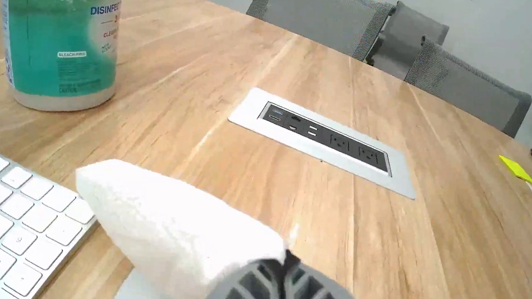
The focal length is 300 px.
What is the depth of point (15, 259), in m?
0.145
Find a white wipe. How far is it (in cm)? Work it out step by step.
Location: (178, 234)
Opposite edges: (145, 277), (195, 187)
Span in pixels = √((195 − 145)² + (277 − 187)²) = 103 px
Actual span ≈ 4.8 cm
Depth = focal length × actual span ÷ span in pixels = 300 × 4.8 ÷ 103 = 14.0 cm
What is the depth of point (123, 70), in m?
0.353
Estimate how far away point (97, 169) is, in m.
0.149
